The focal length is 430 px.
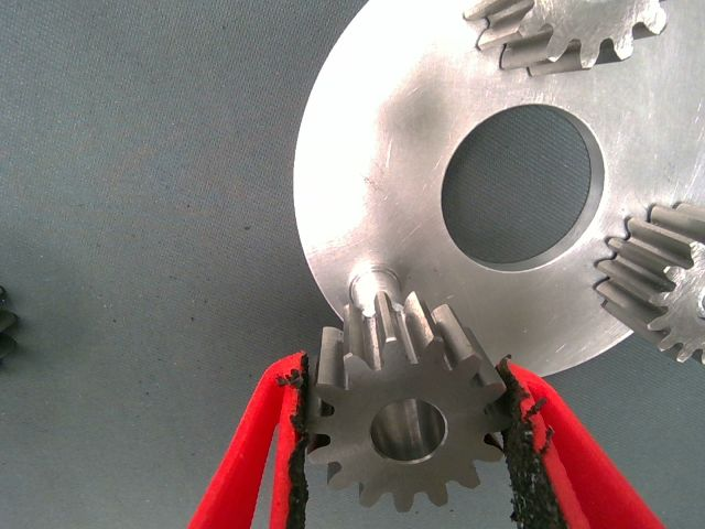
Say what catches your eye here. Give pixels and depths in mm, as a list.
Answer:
- smaller gear (405, 417): 92 mm

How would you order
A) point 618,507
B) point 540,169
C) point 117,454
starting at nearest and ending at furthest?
point 618,507
point 540,169
point 117,454

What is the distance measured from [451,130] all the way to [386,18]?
3.4 centimetres

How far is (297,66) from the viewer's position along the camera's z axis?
0.119 m

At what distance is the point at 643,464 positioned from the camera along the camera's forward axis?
187 mm

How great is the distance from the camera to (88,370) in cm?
14.6

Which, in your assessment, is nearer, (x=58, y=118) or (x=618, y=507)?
(x=618, y=507)

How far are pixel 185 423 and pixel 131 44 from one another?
12.5 cm

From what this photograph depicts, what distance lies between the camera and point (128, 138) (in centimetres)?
12.2

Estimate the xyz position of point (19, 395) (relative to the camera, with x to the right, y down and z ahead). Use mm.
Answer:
(-118, 43, 147)

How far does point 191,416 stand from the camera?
15.6cm

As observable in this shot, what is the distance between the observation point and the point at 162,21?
113 mm

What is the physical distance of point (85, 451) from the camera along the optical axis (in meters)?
0.158

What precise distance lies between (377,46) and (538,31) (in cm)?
4.0

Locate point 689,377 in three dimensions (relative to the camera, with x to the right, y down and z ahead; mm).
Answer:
(133, 43, 171)

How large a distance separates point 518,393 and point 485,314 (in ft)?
0.212

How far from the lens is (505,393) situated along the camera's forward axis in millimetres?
84

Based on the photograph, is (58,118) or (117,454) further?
(117,454)
